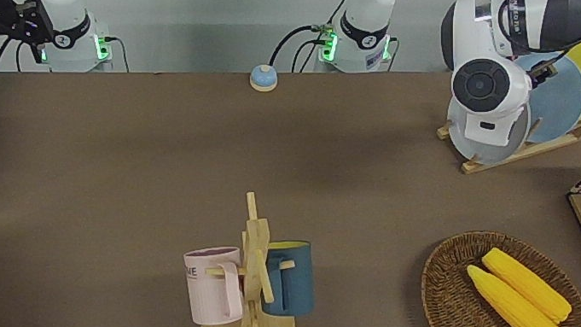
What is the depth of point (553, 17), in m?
0.666
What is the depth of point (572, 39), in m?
0.675
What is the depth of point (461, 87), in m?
0.710
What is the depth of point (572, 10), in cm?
65.4
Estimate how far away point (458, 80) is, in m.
0.710
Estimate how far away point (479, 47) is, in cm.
70.1
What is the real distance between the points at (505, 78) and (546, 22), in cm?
8.7
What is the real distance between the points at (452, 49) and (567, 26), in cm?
13.9
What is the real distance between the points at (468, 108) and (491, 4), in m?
0.143
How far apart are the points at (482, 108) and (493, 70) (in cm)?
5.2
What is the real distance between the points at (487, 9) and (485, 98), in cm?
12.4
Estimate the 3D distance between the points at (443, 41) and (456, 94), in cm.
9.5
